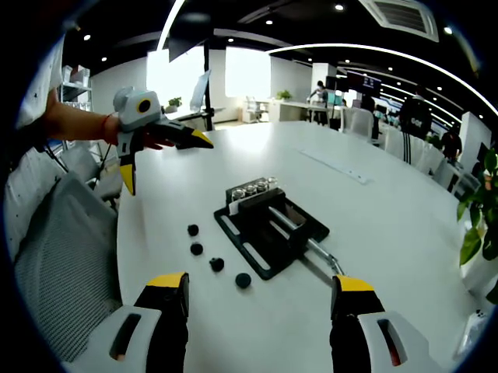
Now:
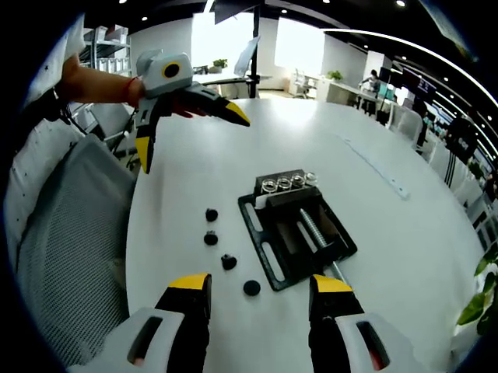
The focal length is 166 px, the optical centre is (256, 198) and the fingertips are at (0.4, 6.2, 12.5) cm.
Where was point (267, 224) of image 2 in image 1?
[242, 226]
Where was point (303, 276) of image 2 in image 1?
[289, 262]
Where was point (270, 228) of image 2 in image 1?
[246, 230]
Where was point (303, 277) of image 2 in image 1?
[289, 263]
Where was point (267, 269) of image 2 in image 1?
[252, 263]
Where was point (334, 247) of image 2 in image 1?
[304, 228]
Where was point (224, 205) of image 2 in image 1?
[202, 220]
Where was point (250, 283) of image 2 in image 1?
[241, 276]
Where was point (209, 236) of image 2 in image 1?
[195, 246]
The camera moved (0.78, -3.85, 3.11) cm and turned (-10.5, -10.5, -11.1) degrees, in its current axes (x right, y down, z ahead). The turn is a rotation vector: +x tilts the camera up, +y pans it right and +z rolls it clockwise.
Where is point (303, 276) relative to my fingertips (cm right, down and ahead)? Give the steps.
Match in image 1: (289, 262)
Lens distortion: too large to triangulate
Depth by eye ≈ 16.7 cm
Right of the camera ≈ 5.4 cm
Down from the camera ≈ 8.8 cm
Offset = (right, down, depth) - fingertips = (5.4, 8.8, 16.7) - (0.4, 6.2, 12.5) = (5.0, 2.6, 4.2) cm
Between the fingers? no
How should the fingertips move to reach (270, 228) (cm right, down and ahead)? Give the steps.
Match in image 1: (246, 230)
Lens distortion: small
With the camera's turn undone = (246, 230) rotated by (10.5, 10.5, 11.1) degrees = (273, 200)
Disparity in y = 200 - 228 = -28 px
Pixels from centre = 200 - 198 = 2 px
Depth = (focal length × move down - pixels from centre × move ahead) / disparity = (166 × (-3.85) - 2 × 3.11) / (-28) = (-639.1 - 6.22) / (-28) = -645.32 / (-28) = 23.0 cm
Right of the camera ≈ 2.0 cm
Down from the camera ≈ 4.3 cm
Offset = (right, down, depth) - fingertips = (2.0, 4.3, 23.0) - (0.4, 6.2, 12.5) = (1.6, -1.9, 10.5) cm
Between the fingers? no
